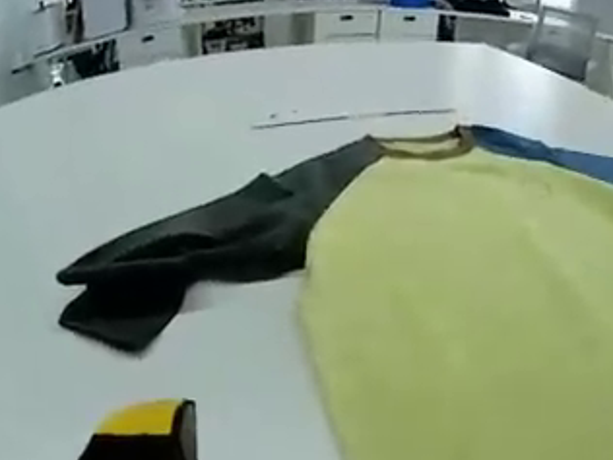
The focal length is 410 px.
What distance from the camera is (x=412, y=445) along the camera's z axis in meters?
0.178

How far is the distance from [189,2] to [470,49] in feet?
14.136

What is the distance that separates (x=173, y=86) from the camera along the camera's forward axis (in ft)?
2.508

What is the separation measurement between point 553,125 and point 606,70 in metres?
3.590

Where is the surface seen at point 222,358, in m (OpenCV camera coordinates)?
(-0.053, 0.075, 0.236)

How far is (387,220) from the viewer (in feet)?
1.085

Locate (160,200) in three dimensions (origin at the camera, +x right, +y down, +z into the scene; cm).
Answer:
(-14.9, -2.9, 39.5)

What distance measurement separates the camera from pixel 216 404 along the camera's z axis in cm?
21.0

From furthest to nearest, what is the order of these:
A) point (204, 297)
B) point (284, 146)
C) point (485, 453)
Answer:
1. point (284, 146)
2. point (204, 297)
3. point (485, 453)

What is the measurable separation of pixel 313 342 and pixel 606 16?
15.251 ft

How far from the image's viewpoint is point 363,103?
597 mm

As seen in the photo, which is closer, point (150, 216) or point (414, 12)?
point (150, 216)

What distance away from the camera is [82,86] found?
0.911m

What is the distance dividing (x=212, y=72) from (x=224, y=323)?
71.1 centimetres

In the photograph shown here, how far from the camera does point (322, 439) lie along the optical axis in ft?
0.616

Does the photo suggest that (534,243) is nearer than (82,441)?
No

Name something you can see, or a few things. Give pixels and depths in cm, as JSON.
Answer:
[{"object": "shirt", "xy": [515, 321], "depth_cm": 23.4}]

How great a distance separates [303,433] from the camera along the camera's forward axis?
192 mm
